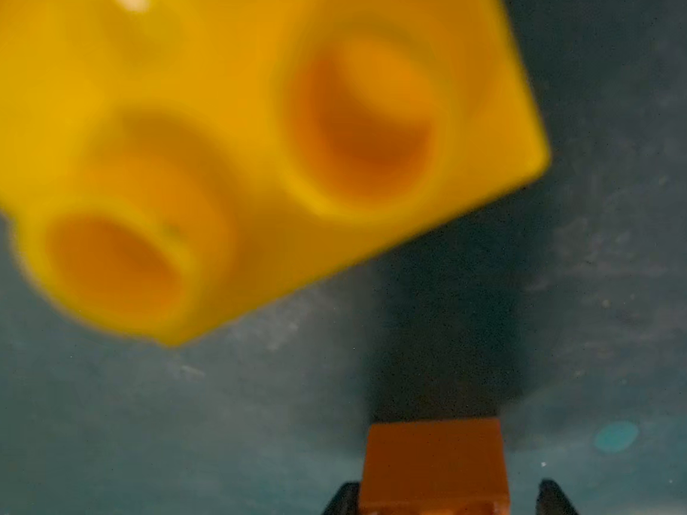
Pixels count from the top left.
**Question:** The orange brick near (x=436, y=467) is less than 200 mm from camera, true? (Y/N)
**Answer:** Y

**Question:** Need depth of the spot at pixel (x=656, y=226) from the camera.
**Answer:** ~2.4 in

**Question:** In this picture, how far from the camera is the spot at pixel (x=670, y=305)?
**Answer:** ~2.6 in

